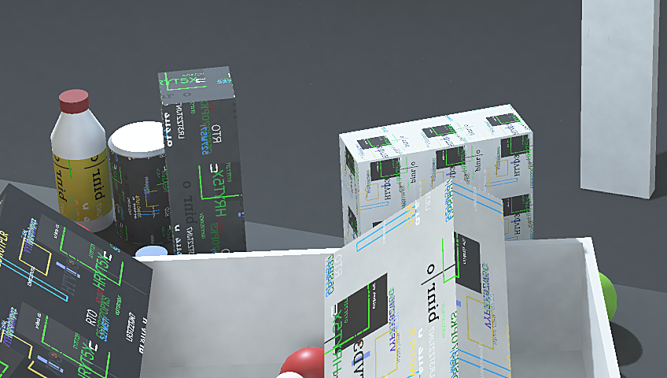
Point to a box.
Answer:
(202,161)

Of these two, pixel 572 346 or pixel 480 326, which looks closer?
pixel 480 326

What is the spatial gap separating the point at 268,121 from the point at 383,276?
2.650 meters

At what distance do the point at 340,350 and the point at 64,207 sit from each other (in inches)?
23.64

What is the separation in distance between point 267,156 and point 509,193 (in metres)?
2.253

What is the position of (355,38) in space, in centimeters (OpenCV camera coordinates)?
(4.5, -31.4, 483.2)

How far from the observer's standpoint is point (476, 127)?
84.62 inches

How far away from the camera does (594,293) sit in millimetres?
2044

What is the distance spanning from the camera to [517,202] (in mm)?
2170

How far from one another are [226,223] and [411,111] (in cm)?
229.2

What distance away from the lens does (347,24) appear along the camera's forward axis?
4.891m

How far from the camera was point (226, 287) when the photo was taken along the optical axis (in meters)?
2.141

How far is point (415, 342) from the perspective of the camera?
1816 mm

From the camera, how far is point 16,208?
6.632 ft

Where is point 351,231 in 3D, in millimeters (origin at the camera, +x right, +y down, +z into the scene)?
(17, 40, 2170)

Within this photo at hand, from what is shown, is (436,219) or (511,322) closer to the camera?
(436,219)

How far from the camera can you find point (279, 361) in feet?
7.155

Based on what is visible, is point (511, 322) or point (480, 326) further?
point (511, 322)

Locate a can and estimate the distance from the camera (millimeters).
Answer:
(140, 183), 2349 millimeters
